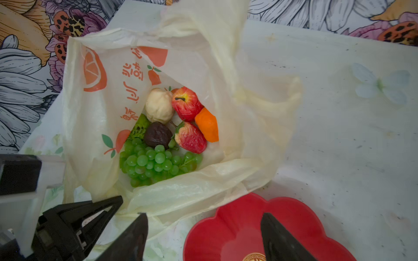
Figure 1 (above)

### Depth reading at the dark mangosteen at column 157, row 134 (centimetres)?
29.3 cm

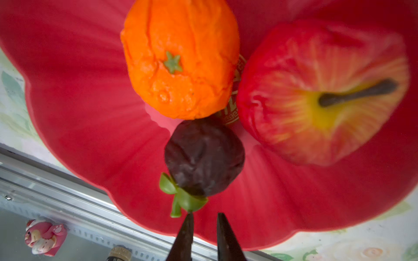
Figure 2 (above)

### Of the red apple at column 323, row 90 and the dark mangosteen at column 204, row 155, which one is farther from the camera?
the dark mangosteen

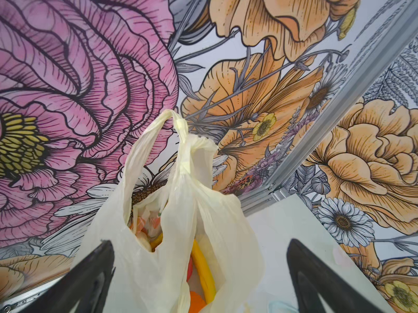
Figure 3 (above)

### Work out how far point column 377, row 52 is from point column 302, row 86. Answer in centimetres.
17.5 cm

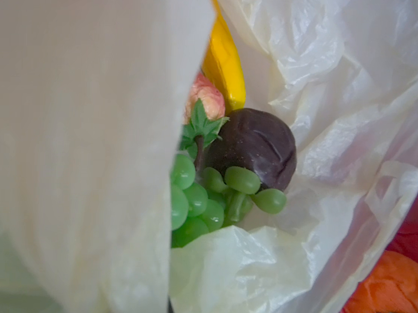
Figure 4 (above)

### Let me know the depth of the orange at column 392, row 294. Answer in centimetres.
22.3 cm

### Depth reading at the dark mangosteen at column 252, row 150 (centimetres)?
15.4 cm

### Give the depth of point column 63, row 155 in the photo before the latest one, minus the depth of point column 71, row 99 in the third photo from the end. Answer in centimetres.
7.2 cm

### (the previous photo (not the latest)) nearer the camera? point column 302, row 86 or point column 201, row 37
point column 201, row 37

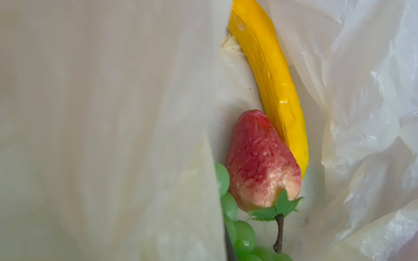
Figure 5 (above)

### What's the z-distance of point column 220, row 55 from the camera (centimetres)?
23.7 cm

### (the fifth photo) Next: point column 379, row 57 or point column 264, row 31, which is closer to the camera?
point column 379, row 57

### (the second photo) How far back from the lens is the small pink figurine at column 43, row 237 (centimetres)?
23.8 cm

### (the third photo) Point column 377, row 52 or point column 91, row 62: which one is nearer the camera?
point column 91, row 62

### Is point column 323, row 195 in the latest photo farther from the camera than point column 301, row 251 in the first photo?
yep

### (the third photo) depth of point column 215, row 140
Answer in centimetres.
30.1 cm

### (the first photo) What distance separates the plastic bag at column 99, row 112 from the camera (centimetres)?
20.9 cm

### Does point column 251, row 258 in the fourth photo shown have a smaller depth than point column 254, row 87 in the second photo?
nope

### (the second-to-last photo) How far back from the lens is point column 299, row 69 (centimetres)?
17.6 cm

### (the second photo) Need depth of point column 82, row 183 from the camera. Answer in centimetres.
22.6 cm

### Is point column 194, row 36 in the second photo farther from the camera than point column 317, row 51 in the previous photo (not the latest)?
nope

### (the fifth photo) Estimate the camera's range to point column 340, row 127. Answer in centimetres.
21.4 cm

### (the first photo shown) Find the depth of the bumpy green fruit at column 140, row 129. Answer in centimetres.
30.5 cm

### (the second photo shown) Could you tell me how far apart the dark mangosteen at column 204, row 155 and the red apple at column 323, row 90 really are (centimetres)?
6.4 cm

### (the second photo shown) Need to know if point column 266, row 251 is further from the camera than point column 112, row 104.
yep

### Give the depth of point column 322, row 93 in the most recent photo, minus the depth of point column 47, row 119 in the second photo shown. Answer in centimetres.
11.0 cm

